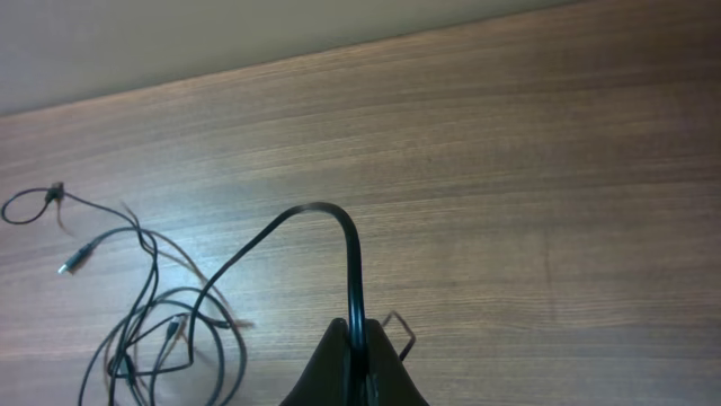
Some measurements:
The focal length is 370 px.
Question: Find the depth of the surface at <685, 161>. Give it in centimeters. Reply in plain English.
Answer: In this image, the depth of the surface at <685, 161> is roughly 38.7 centimeters.

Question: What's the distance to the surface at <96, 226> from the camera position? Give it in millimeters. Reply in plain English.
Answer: The surface at <96, 226> sits 503 millimeters from the camera.

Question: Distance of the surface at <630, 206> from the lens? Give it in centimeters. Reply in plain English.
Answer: From where the picture was taken, the surface at <630, 206> is about 38.4 centimeters away.

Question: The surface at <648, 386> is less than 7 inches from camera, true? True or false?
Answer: False.

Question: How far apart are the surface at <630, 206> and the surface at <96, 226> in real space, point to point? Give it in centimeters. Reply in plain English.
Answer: The estimated distance from the surface at <96, 226> to the surface at <630, 206> is 66.4 centimeters.

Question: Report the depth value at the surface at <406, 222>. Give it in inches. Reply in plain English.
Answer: Relative to the camera, the surface at <406, 222> sits at a depth of 16.7 inches.

